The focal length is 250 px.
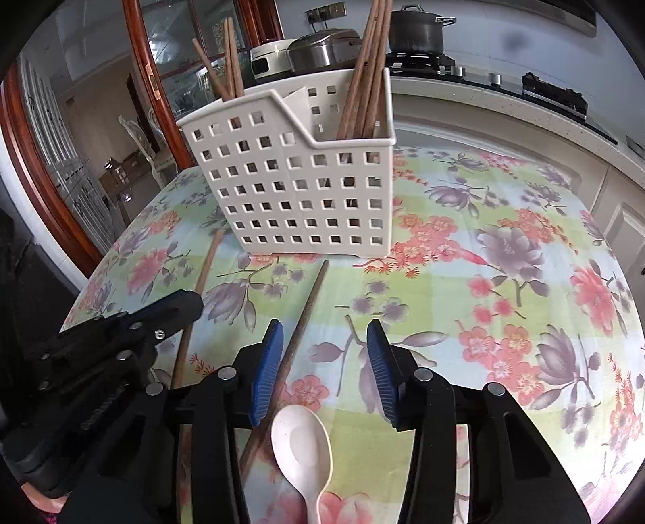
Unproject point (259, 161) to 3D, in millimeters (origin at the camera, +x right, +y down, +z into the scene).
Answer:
(-45, -73, 157)

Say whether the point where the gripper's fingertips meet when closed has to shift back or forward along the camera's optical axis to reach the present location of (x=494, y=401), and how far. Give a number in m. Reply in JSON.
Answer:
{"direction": "back", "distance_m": 0.071}

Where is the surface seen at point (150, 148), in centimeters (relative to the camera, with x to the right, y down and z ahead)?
(-180.2, -122.2, 190.7)

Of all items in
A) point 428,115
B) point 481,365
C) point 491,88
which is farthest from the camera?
point 428,115

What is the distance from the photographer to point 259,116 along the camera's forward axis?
0.130 metres

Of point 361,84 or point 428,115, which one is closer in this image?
point 361,84

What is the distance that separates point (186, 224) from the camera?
1.047 ft

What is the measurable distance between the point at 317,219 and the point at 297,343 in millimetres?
94

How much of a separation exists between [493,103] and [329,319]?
527 millimetres

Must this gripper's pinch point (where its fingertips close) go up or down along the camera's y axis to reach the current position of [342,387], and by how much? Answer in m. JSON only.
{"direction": "down", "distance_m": 0.041}

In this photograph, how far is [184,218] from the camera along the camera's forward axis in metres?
0.332

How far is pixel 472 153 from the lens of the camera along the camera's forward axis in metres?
0.331

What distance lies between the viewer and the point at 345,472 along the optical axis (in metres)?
0.109

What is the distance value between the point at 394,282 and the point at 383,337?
0.316 ft

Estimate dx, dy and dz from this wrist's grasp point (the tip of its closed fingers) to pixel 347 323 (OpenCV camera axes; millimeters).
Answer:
(16, 5, 48)

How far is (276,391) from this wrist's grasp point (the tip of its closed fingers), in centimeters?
6.2

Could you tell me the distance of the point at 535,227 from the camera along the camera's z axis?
20.4 cm

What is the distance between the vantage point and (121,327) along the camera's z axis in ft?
0.302

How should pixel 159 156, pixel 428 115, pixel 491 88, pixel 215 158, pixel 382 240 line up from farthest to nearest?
pixel 159 156, pixel 428 115, pixel 491 88, pixel 382 240, pixel 215 158

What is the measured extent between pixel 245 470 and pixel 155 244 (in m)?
0.317

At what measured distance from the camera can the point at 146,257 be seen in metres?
0.288

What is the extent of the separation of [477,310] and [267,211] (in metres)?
0.182

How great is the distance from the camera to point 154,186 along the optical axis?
276.0cm

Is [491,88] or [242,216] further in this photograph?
[491,88]

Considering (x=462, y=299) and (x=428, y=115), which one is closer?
(x=462, y=299)

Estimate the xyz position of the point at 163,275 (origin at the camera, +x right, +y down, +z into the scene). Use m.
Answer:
(-0.191, 0.011, 0.253)

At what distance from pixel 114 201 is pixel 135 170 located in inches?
52.31
